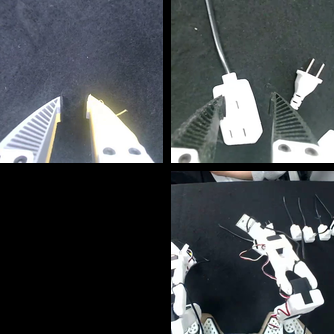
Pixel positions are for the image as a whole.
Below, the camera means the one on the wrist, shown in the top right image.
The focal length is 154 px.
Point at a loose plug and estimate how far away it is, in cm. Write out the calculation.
Position in the image: (306, 83)
Edges: (296, 75), (313, 90)
Size in pixels = sqrt((313 - 296)^2 + (90 - 75)^2) = 23 px
Actual size ≈ 2.2 cm
Distance = focal length * actual size / size in pixels = 154 * 2.2 / 23 = 14.7 cm
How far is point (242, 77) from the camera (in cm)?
14.2
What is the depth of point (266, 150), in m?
0.159
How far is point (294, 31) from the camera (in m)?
0.151
